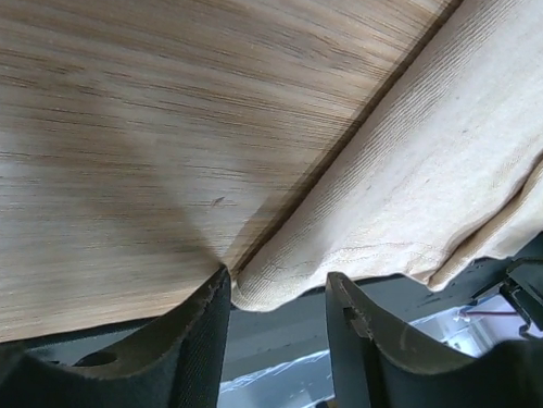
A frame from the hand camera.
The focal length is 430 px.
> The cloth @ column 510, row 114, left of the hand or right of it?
With the gripper as reference, the cloth @ column 510, row 114 sits to the right.
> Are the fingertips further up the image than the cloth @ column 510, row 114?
No.
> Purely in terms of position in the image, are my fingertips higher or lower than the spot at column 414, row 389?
The fingertips are higher in the image.
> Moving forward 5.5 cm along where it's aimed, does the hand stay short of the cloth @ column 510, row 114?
No.
